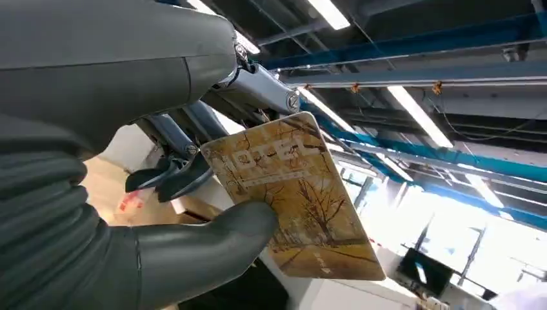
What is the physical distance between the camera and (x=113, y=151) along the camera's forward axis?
53.76 inches

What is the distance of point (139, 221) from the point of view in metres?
0.838

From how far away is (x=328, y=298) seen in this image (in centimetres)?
35.1

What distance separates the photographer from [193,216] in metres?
0.758

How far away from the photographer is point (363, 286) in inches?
14.57

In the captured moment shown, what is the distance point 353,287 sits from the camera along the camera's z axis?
363mm
